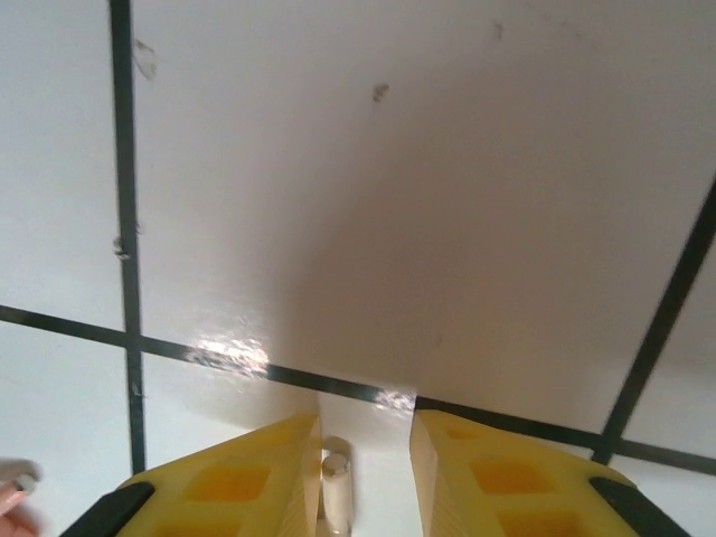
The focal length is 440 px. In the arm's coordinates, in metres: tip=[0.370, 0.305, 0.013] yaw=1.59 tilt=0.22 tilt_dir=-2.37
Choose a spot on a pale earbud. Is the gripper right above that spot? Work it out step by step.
Pale earbud: at (336, 483)
Going straight down, the gripper lands at: (367, 434)
Gap right in the image ≈ -0.007 m
Gap up in the image ≈ -0.011 m
Image right, in the arm's axes = (cos(yaw), sin(yaw)) = (cos(1.59), sin(1.59)) = (-0.019, 1.000)
Image up, in the arm's axes = (-sin(yaw), cos(yaw)) = (-1.000, -0.019)
Move = gap right × image right + gap up × image up = -0.007 × (-0.019, 1.000) + (-0.011) × (-1.000, -0.019) = (0.011, -0.007) m
New position = tip + move = (0.370, 0.305) + (0.011, -0.007) = (0.381, 0.298) m
Length of the move = √(0.011² + (-0.007)²) = 0.013 m
Lined up (within 0.02 m)? 0.013 < 0.02, so yes
